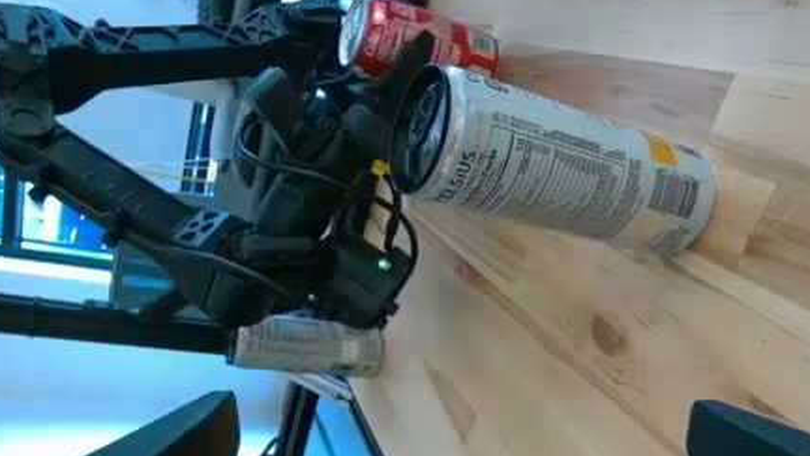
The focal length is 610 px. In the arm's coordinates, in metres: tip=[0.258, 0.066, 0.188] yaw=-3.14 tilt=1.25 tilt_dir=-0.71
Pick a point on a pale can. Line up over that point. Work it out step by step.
Pale can: at (503, 154)
Where the gripper would land: right of the picture
Offset right in the picture: about -0.089 m
Offset up in the picture: about 0.123 m
Picture right, in the arm's axes = (cos(yaw), sin(yaw)) = (cos(-3.14), sin(-3.14)) = (-1.000, -0.002)
Picture up, in the arm's axes = (-sin(yaw), cos(yaw)) = (0.002, -1.000)
Move = offset right * picture right + offset up * picture up = -0.089 * (-1.000, -0.002) + 0.123 * (0.002, -1.000) = (0.089, -0.123) m
Goal = tip + move = (0.258, 0.066) + (0.089, -0.123) = (0.347, -0.057) m
Length of the move = sqrt(0.089^2 + (-0.123)^2) = 0.152 m
Already lined up (within 0.02 m)? 0.152 >= 0.02, so no
